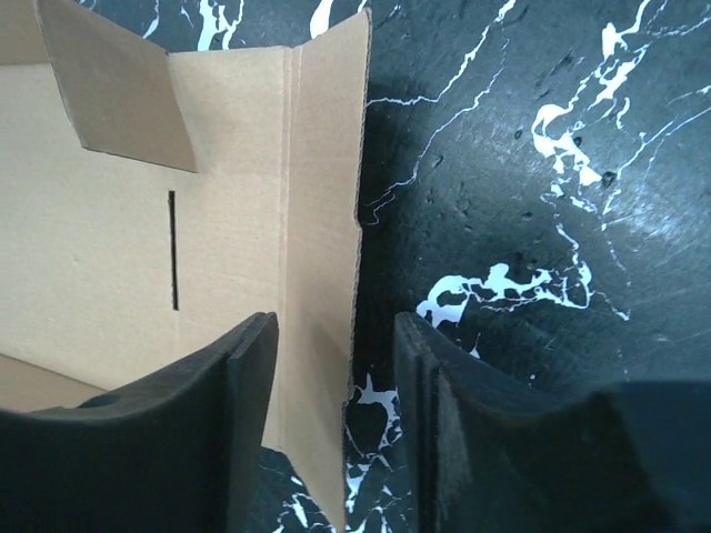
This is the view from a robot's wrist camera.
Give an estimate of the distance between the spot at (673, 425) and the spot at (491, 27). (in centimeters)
approx. 15.6 centimeters
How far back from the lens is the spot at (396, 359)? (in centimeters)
approx. 14.9 centimeters
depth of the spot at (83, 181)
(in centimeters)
approx. 22.8 centimeters
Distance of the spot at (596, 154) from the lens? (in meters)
approx. 0.145 meters
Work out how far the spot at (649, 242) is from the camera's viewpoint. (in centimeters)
approx. 14.2 centimeters
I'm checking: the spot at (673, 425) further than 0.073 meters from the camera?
no
